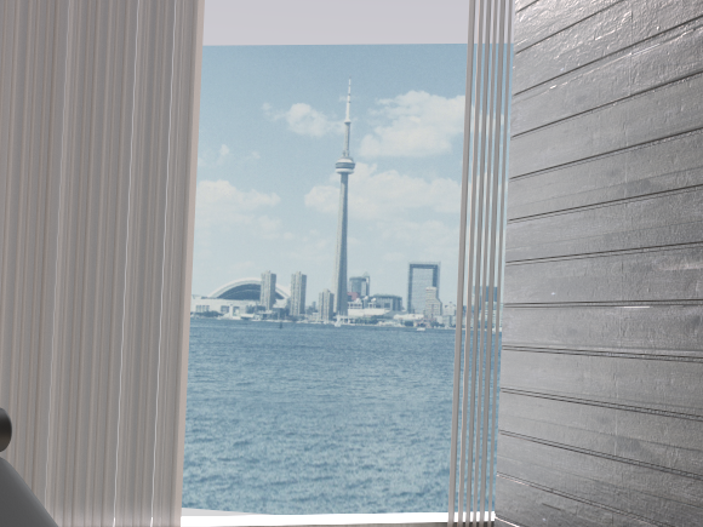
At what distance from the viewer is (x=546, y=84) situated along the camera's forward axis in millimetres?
3071

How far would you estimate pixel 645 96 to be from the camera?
258 cm

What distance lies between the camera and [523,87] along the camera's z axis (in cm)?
320

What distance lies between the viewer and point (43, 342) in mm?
3238

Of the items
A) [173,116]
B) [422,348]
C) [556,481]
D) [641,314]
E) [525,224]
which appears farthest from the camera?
[422,348]

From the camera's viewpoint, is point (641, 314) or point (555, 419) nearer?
point (641, 314)

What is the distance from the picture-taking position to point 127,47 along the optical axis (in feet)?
11.0

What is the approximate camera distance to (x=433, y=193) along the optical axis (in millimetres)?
32867

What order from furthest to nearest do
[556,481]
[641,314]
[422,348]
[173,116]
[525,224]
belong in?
[422,348]
[173,116]
[525,224]
[556,481]
[641,314]

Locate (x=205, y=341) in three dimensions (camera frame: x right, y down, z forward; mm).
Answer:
(-4615, 2458, 33975)

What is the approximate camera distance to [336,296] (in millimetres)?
33231

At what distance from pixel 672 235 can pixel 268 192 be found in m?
31.7

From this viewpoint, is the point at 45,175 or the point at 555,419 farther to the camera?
the point at 45,175

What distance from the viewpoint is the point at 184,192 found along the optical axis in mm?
3404

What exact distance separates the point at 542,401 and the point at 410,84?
30.9 meters

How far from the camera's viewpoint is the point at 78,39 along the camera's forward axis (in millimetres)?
3318

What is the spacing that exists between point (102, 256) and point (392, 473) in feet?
98.3

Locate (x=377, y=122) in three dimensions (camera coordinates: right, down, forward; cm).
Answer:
(81, -432, 3337)

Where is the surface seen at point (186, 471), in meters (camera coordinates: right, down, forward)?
(-5.23, 6.60, 33.81)

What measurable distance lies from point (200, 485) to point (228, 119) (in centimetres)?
1160

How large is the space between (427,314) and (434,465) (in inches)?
181

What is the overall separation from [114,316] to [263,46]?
3181 cm

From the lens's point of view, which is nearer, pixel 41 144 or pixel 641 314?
pixel 641 314
